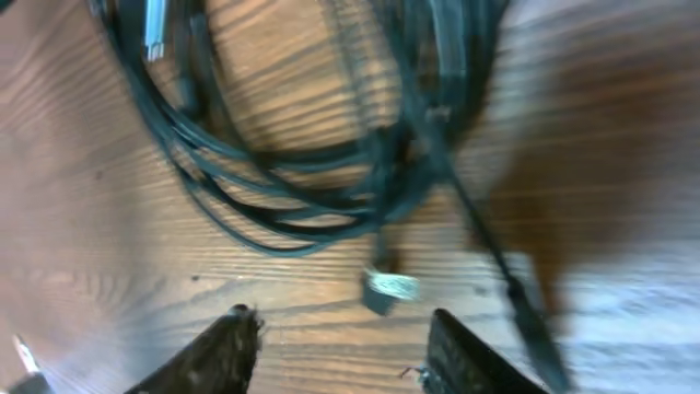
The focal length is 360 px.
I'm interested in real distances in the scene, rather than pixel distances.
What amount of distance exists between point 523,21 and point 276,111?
3.39 inches

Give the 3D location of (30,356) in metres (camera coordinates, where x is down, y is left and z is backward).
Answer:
(0.295, 0.581, -0.646)

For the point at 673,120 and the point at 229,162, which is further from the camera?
the point at 229,162

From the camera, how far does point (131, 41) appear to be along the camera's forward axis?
0.134 m

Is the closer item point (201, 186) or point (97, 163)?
point (201, 186)

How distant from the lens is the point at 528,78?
0.289ft

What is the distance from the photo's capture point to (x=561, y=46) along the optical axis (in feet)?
0.271

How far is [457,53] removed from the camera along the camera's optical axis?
9.2 cm

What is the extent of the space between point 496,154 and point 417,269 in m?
0.050

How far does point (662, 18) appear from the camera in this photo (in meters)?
0.072

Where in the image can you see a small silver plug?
(388, 287)

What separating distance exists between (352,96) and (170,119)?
0.080 meters

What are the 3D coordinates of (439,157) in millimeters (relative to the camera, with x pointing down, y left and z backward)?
(-11, -27, -105)

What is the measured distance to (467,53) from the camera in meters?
0.092

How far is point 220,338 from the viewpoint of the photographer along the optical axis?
73mm

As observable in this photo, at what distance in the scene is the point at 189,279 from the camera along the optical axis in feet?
0.719

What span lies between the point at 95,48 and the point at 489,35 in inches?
7.73

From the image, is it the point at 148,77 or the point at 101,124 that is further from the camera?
the point at 101,124
